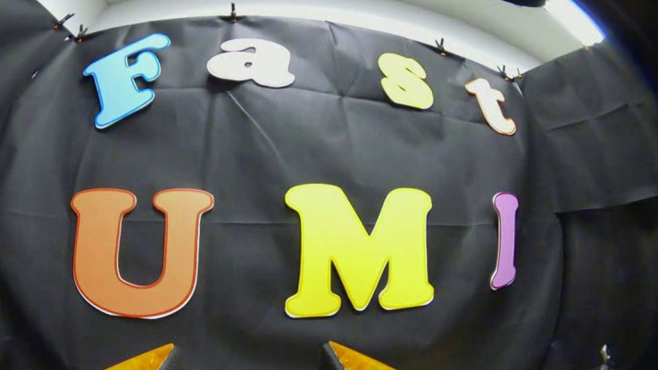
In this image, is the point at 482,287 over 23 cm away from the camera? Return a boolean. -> True
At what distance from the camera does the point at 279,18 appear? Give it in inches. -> Maybe 19.4 in.
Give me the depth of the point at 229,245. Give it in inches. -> That's 12.5 in.
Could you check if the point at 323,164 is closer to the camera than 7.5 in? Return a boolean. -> False
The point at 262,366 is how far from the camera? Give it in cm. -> About 28.2 cm.
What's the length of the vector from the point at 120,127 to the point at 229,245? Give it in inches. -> Best guess: 10.2 in.
